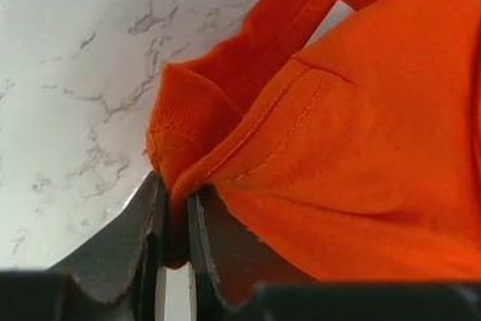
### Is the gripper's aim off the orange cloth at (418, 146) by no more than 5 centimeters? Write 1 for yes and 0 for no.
0

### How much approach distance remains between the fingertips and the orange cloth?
About 4.9 centimeters along the axis.

